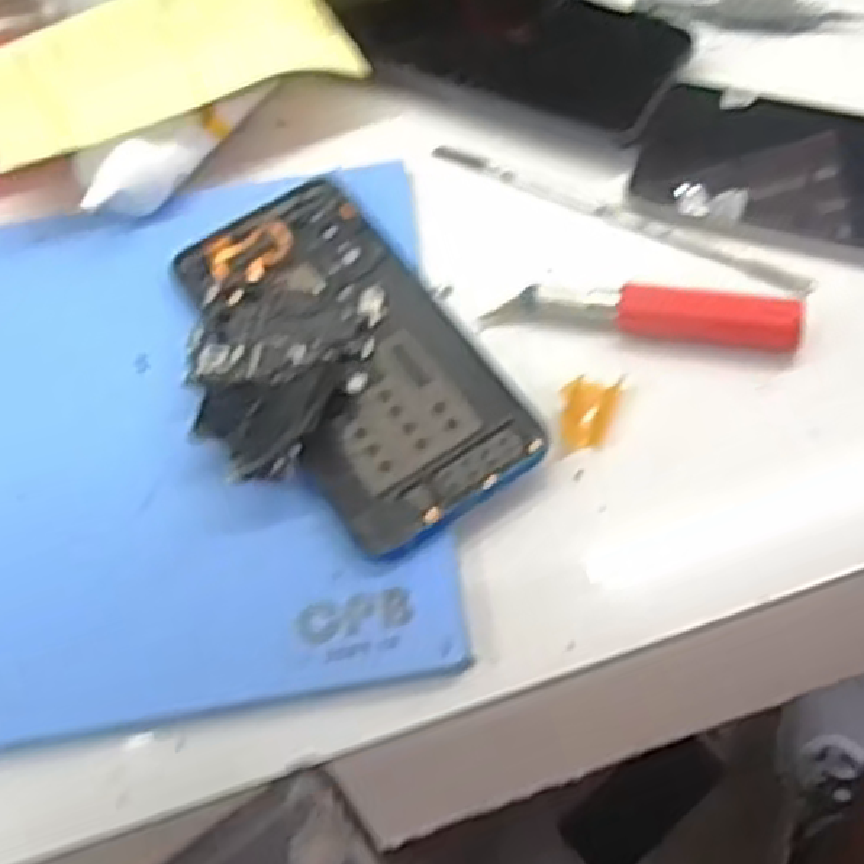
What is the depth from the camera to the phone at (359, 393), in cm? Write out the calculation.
Edges: (205, 236), (451, 525)
Real size across the line of sight ≈ 13.8 cm
Apparent size = √((451 - 205)² + (525 - 236)²) = 380 px
Focal length ≈ 1140 px
Depth = focal length · real size / apparent size = 1140 · 13.8 / 380 = 41.4 cm
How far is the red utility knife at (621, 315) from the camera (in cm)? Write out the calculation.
Edges: (488, 310), (801, 341)
Real size across the line of sight ≈ 11.6 cm
Apparent size = √((801 - 488)² + (341 - 310)²) = 315 px
Depth = focal length · real size / apparent size = 1140 · 11.6 / 315 = 42.0 cm
